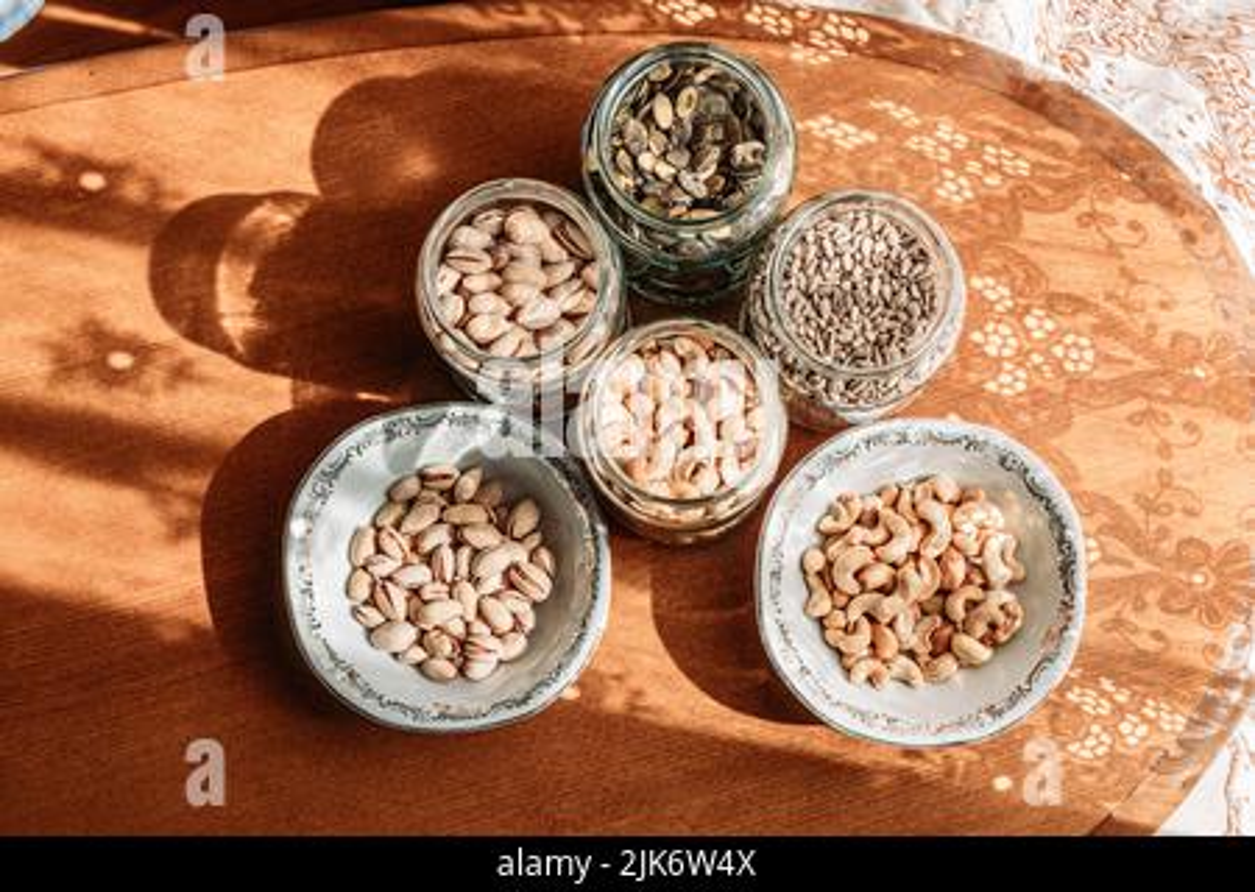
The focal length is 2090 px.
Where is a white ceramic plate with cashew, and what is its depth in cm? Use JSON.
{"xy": [1036, 592], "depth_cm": 92.4}
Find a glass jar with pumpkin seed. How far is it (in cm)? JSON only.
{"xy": [687, 168], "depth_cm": 91.0}
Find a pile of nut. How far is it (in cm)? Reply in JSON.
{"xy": [450, 572], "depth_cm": 92.7}
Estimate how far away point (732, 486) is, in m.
0.890
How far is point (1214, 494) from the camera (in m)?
0.952
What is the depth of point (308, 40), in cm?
97.9
